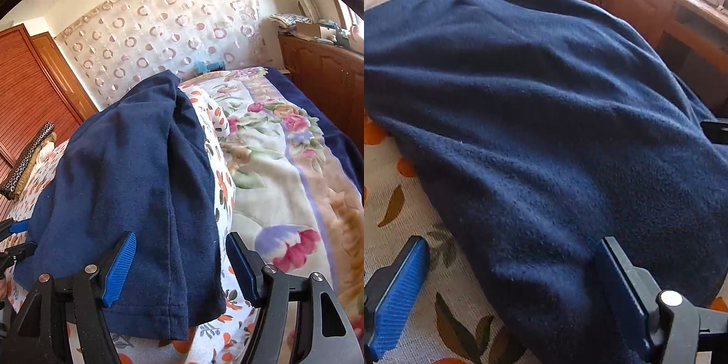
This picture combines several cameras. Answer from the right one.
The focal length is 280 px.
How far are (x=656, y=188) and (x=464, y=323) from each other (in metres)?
0.106

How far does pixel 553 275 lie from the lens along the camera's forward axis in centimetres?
10.2

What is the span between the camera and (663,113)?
0.514 feet

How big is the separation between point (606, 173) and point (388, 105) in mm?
131

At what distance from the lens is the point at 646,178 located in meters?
0.131

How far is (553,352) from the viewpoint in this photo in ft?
0.300

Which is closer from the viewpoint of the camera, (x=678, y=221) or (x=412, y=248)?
(x=412, y=248)

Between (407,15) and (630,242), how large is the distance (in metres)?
0.236

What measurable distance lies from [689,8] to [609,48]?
1.087 meters

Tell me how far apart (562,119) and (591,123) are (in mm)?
15

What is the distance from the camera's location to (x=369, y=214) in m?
0.124

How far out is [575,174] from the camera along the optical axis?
0.131 metres

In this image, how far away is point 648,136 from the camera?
0.458 ft

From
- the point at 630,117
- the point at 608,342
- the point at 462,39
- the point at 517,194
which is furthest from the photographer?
the point at 462,39

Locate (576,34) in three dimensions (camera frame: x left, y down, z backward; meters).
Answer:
(-0.023, -0.103, -0.179)

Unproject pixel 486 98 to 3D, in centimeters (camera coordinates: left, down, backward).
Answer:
(3.1, -4.4, -14.3)

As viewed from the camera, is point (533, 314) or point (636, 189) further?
point (636, 189)

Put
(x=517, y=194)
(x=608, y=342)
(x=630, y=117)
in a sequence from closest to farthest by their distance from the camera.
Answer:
1. (x=608, y=342)
2. (x=517, y=194)
3. (x=630, y=117)

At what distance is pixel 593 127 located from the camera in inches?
5.50

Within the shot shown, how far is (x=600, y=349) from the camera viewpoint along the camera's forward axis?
9.0cm

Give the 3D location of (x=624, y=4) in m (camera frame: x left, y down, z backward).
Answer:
(-0.392, -0.816, -1.089)

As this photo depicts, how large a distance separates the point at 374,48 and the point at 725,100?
748 millimetres

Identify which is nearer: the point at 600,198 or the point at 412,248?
the point at 412,248
